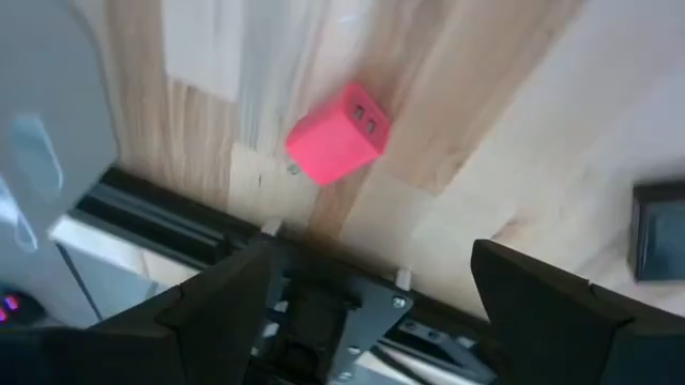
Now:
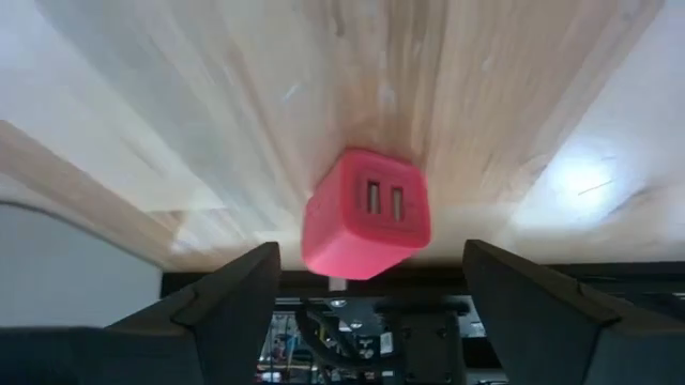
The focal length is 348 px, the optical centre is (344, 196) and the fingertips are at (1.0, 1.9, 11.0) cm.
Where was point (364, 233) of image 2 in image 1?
[348, 123]
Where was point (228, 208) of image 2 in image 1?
[236, 102]
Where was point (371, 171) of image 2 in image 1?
[362, 101]
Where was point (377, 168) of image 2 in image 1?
[366, 102]
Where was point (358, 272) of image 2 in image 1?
[324, 165]
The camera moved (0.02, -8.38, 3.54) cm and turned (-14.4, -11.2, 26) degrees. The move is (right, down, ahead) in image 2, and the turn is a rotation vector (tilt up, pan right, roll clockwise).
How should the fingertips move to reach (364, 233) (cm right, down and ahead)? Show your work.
In image 1: (348, 123)
Lens distortion: small
Corrected for the turn = (348, 123) rotated by (14.4, 11.2, -26) degrees = (361, 16)
Parallax in y = 16 - 233 = -217 px
Pixels from centre = 16 - 196 = -180 px
Depth = (focal length * move down - pixels from centre * move ahead) / parallax = (348 * (-8.38) - (-180) * 3.54) / (-217) = (-2916.24 - (-637.2)) / (-217) = -2279.04 / (-217) = 10.5 cm
Right of the camera = (x - centre x) * depth / focal length = (364 - 344) * 10.5 / 348 = 0.6 cm
Down from the camera = (y - centre y) * depth / focal length = (233 - 196) * 10.5 / 348 = 1.1 cm
Offset = (right, down, depth) - fingertips = (0.6, 1.1, 10.5) - (1.0, 1.9, 11.0) = (-0.4, -0.8, -0.5) cm
Is that point where the fingertips would close? yes
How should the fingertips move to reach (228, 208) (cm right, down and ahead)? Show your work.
In image 1: (236, 102)
Lens distortion: small
Corrected for the turn = (236, 102) rotated by (14.4, 11.2, -26) degrees = (249, 56)
Parallax in y = 56 - 208 = -152 px
Pixels from centre = 56 - 196 = -140 px
Depth = (focal length * move down - pixels from centre * move ahead) / parallax = (348 * (-8.38) - (-140) * 3.54) / (-152) = (-2916.24 - (-495.6)) / (-152) = -2420.64 / (-152) = 15.9 cm
Right of the camera = (x - centre x) * depth / focal length = (228 - 344) * 15.9 / 348 = -5.3 cm
Down from the camera = (y - centre y) * depth / focal length = (208 - 196) * 15.9 / 348 = 0.5 cm
Offset = (right, down, depth) - fingertips = (-5.3, 0.5, 15.9) - (1.0, 1.9, 11.0) = (-6.3, -1.4, 4.9) cm
Is that point where the fingertips would close? no
